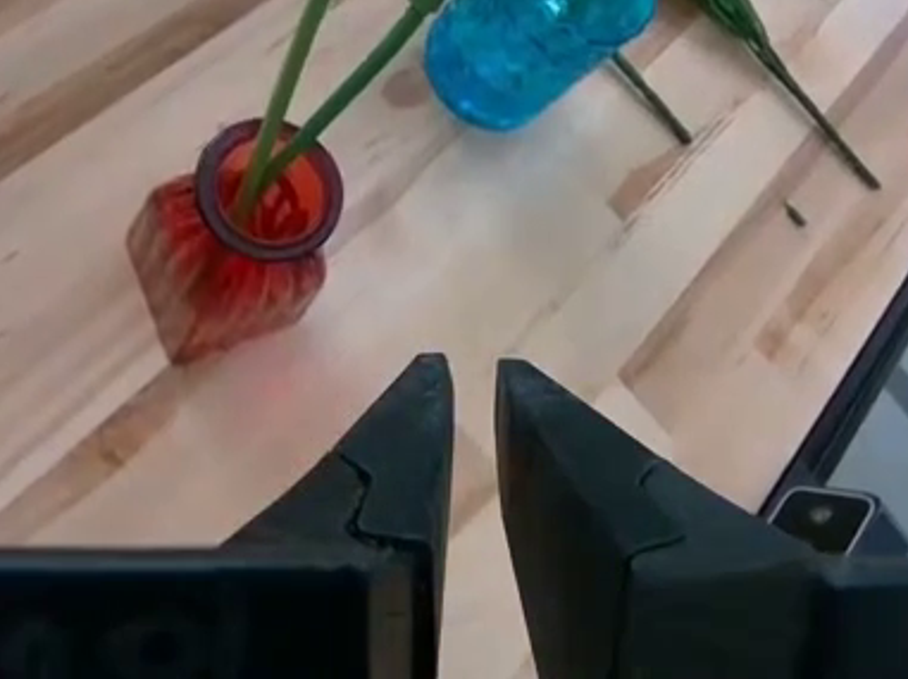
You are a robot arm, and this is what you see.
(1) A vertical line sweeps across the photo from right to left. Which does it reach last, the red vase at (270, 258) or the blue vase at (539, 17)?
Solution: the red vase
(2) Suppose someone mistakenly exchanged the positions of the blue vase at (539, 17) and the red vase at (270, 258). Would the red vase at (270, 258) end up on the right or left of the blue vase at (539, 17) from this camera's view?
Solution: right
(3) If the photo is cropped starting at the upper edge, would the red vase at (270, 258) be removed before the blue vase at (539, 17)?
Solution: no
